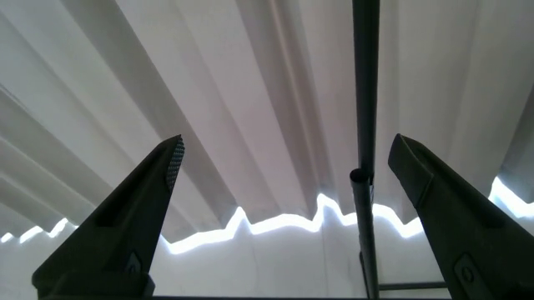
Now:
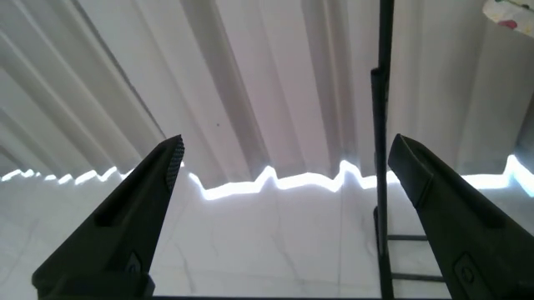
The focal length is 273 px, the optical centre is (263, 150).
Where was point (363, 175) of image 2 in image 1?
[343, 213]
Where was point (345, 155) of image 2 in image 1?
[321, 189]
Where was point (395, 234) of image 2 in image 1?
[386, 283]
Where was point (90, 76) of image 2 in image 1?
[9, 130]
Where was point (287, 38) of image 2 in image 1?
[241, 81]
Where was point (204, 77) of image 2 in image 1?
[148, 130]
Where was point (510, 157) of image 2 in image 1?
[495, 180]
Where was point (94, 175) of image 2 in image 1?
[41, 231]
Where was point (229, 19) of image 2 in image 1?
[167, 65]
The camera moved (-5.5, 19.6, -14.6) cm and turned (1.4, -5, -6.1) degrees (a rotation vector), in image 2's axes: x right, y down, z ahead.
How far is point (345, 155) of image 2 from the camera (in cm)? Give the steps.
Match in image 1: (321, 189)
Lens distortion: small
Without the rotation = (321, 189) rotated by (-1.4, 5, 6.1) degrees = (342, 204)
Parallax in y = 204 - 155 = 49 px
Pixels from centre = 204 - 150 = 54 px
Depth = (focal length · move down - pixels from centre · move ahead) / parallax = (273 · 19.6 - 54 · (-14.6)) / 49 = (5350.8 - (-788.4)) / 49 = 6139.2 / 49 = 125.3 cm
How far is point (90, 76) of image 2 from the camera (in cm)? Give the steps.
Match in image 1: (9, 130)
Lens distortion: small
Without the rotation = (9, 130) rotated by (-1.4, 5, 6.1) degrees = (54, 114)
Parallax in y = 114 - 76 = 38 px
Pixels from centre = 114 - 150 = -36 px
Depth = (focal length · move down - pixels from centre · move ahead) / parallax = (273 · 19.6 - (-36) · (-14.6)) / 38 = (5350.8 - 525.6) / 38 = 4825.2 / 38 = 127.0 cm
